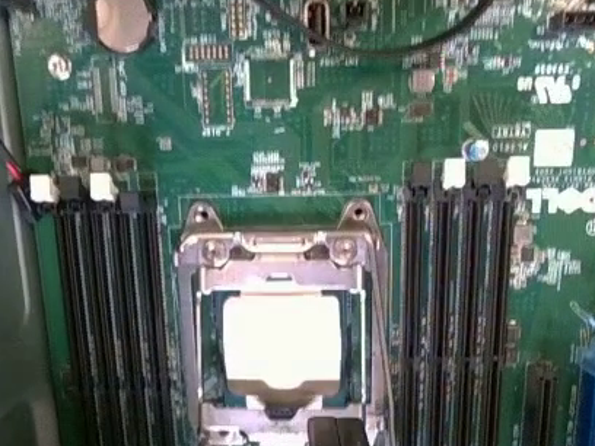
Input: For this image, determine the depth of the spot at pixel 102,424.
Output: 22.0 centimetres
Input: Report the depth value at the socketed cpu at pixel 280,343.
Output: 20.5 centimetres
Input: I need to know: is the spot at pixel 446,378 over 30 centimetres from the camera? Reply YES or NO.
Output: NO
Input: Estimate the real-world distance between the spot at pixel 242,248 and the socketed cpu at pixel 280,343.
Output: 3.7 centimetres
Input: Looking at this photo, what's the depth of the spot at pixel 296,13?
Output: 19.6 centimetres
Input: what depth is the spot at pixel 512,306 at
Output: 20.7 centimetres
